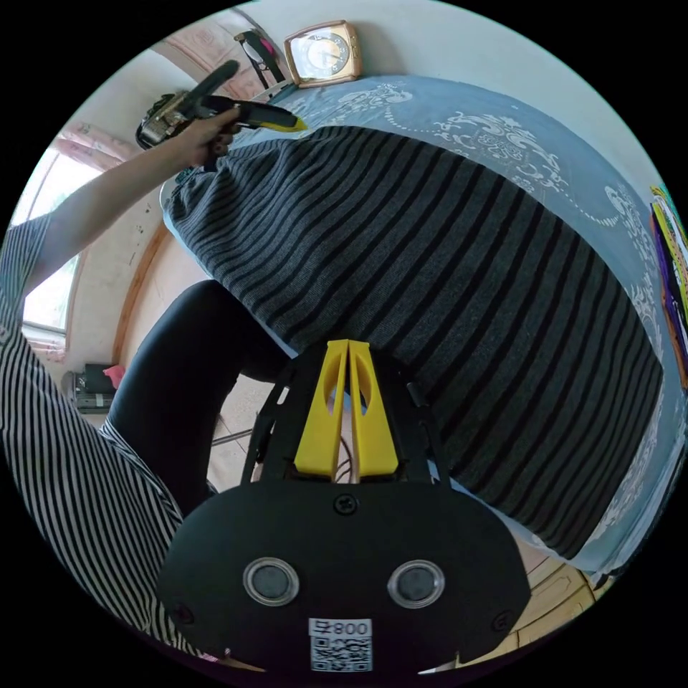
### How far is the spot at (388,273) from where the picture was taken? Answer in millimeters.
207 millimeters

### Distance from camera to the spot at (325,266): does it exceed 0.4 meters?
no

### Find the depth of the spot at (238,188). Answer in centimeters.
32.8 centimeters

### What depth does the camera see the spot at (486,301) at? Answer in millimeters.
169 millimeters

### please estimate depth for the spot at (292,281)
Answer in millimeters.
241 millimeters

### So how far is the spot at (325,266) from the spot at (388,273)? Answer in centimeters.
7.7 centimeters

